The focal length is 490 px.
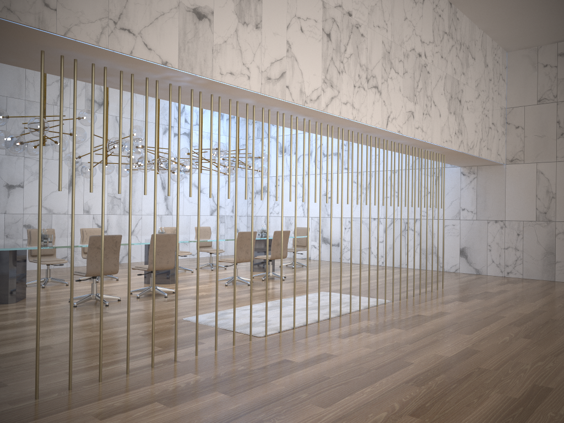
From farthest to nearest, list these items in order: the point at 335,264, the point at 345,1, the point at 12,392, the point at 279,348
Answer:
the point at 335,264
the point at 345,1
the point at 279,348
the point at 12,392

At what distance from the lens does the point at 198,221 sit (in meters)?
4.53

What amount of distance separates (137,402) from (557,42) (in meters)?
10.8

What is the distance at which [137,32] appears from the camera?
3715 mm

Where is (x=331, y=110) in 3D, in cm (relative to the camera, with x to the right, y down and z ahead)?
(57, -117, 568)

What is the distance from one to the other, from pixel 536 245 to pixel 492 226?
98 centimetres

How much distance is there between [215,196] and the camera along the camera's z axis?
15.0 metres

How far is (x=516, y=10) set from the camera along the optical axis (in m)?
8.69

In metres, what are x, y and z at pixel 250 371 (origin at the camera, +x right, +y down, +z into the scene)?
(-0.27, 1.34, 4.09)

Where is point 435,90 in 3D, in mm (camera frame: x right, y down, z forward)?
(2503, -1966, 7941)

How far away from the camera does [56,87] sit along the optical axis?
11.2m

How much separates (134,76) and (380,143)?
15.5 feet

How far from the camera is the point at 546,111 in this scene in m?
10.4

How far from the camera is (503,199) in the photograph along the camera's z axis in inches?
428

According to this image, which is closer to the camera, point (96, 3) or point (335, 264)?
point (96, 3)

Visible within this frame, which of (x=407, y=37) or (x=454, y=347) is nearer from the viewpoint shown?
(x=454, y=347)

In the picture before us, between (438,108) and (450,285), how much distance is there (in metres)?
3.49

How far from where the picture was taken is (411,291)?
28.0 ft

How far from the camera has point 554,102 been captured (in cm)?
1025

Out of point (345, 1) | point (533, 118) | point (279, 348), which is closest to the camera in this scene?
point (279, 348)

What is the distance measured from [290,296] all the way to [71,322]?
15.1ft

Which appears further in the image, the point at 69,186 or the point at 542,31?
the point at 69,186

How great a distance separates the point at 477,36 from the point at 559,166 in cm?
324
